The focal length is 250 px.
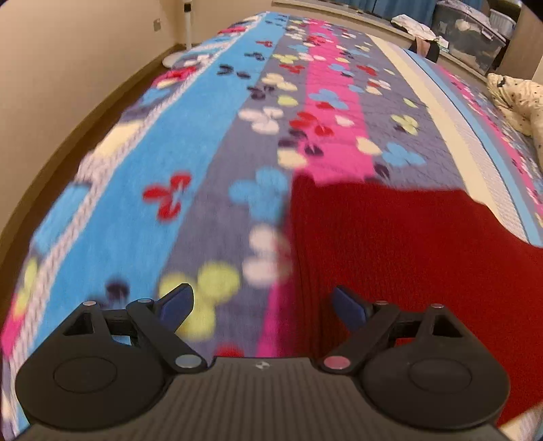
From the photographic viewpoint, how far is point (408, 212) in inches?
9.55

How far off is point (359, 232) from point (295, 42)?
28.50 inches

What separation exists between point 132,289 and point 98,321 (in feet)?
0.46

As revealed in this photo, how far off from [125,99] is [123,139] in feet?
4.30

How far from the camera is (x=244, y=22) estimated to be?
74.5cm

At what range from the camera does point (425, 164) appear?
1.190ft

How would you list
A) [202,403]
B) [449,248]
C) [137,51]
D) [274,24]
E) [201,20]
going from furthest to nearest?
[201,20] → [137,51] → [274,24] → [449,248] → [202,403]

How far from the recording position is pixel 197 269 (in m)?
0.22

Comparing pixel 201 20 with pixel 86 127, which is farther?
pixel 201 20

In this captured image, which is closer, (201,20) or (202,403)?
(202,403)

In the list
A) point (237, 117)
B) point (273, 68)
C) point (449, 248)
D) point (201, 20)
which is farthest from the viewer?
point (201, 20)

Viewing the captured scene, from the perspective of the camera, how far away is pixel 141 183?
0.26m

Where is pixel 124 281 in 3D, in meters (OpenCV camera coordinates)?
(-0.128, 0.049, 0.202)

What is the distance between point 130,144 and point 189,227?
16.9 centimetres

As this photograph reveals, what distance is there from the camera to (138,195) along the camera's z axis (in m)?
0.25

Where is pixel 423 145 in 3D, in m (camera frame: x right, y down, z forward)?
(0.304, -0.158, 0.397)

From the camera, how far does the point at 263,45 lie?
0.58 m

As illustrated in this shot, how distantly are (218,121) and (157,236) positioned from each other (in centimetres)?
20.3

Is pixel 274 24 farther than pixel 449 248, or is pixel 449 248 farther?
pixel 274 24

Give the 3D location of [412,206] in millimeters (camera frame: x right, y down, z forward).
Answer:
(167, -24, 250)

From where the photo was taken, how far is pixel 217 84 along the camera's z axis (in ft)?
1.33

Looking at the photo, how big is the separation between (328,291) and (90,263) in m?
0.22

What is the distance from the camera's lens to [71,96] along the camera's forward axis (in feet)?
2.75
